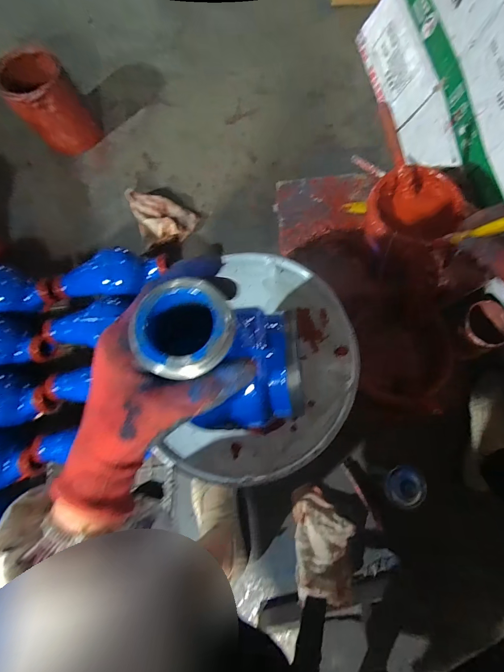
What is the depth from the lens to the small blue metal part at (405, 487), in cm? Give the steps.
Edge pixels: (405, 465), (405, 510)
Real size across the view ≈ 7.0 cm
Size in the image = 510 − 465 = 45 px
Focal length ≈ 330 px
Distance from the camera = focal length × real size / size in the image = 330 × 7.0 / 45 = 51.3 cm
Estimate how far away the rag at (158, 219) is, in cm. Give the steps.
Edge pixels: (134, 217), (201, 217)
Real size across the view ≈ 16.4 cm
Size in the image = 201 − 134 = 67 px
Distance from the camera = focal length × real size / size in the image = 330 × 16.4 / 67 = 80.8 cm
